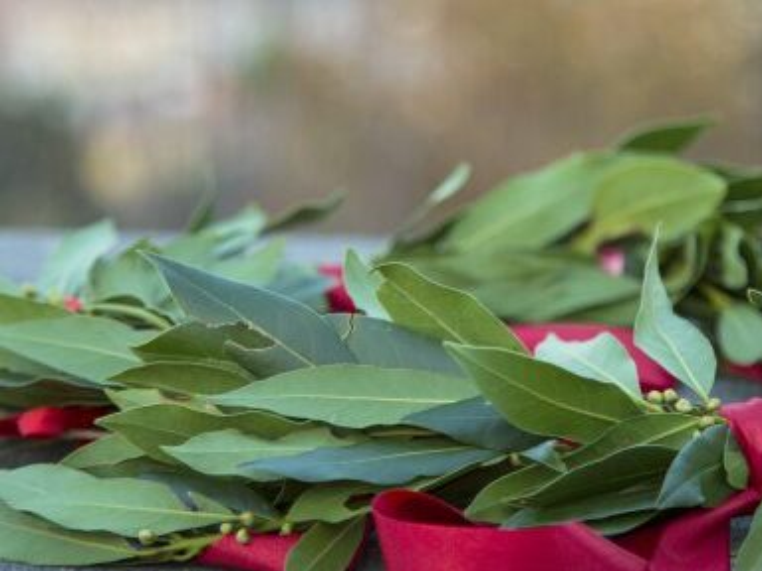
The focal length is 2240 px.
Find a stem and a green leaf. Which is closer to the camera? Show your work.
Stem: at (131, 314), depth ≈ 80.1 cm
Green leaf: at (350, 393), depth ≈ 66.0 cm
Compare the depths: 66.0 < 80.1
Closer: green leaf
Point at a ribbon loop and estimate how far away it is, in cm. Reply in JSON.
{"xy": [499, 566], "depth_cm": 63.3}
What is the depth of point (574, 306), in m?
0.908
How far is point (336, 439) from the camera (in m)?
0.672
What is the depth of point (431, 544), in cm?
63.5
